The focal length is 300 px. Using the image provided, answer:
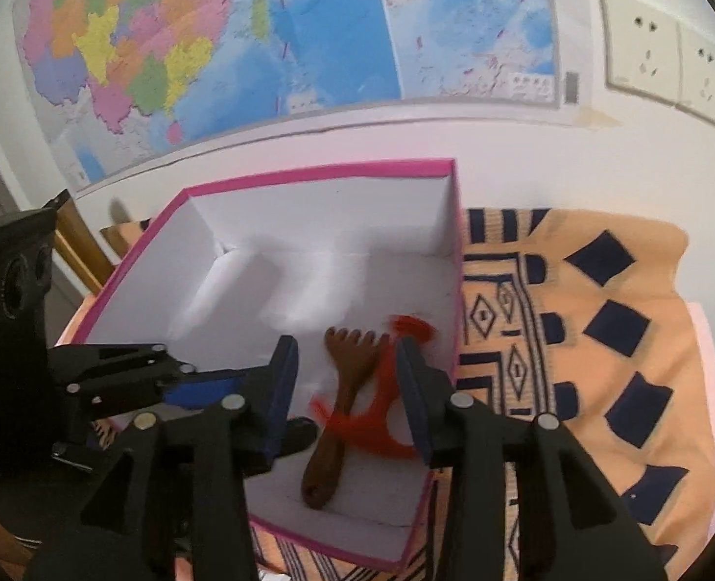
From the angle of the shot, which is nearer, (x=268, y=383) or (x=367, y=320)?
(x=268, y=383)

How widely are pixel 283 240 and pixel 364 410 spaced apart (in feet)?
0.650

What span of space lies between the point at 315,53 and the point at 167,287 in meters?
0.279

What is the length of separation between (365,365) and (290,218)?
160mm

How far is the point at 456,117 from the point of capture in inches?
8.08

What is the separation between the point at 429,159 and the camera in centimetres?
20.0

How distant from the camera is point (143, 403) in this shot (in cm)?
11.2

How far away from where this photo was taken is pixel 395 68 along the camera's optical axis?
0.186 metres

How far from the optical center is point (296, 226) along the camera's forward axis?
29.3 cm

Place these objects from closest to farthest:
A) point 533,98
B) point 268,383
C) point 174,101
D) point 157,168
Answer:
1. point 268,383
2. point 533,98
3. point 174,101
4. point 157,168

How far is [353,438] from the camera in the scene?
0.181 m

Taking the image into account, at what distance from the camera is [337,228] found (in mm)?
281

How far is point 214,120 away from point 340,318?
247 millimetres

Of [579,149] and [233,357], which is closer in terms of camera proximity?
[579,149]

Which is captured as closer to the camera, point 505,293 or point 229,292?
point 505,293

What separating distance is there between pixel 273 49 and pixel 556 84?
23.5 cm

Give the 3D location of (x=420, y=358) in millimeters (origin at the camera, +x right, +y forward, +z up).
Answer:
(22, 102, -24)

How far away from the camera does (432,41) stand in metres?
0.161

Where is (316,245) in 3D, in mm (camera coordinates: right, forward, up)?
(-42, 309, 47)

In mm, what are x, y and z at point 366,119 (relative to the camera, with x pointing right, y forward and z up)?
(9, 228, 146)

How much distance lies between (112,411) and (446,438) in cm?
14.3

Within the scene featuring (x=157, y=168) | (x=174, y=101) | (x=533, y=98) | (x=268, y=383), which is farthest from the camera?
(x=157, y=168)

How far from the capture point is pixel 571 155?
0.621ft
